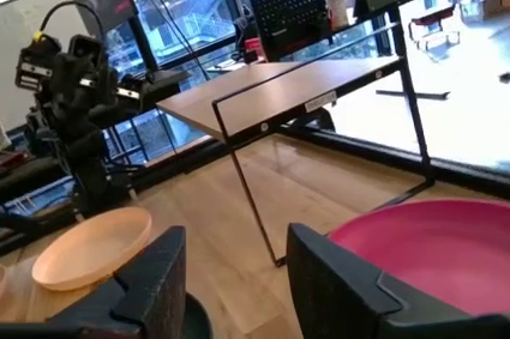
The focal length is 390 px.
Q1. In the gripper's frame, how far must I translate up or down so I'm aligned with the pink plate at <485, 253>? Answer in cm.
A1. Shift 11.0 cm down.

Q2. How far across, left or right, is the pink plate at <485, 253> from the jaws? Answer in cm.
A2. Should be 21.3 cm to the right.

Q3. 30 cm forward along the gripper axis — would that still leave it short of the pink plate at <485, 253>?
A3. No.

